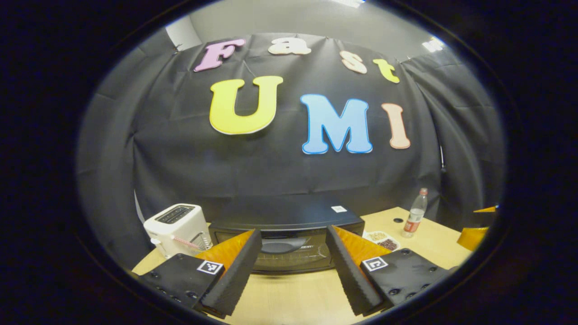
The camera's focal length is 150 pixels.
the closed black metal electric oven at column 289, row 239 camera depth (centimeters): 26
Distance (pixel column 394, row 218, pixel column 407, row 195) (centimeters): 28
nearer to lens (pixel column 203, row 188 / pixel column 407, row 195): pixel column 203, row 188
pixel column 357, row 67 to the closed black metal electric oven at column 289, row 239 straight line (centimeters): 108
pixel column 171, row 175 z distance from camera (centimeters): 53
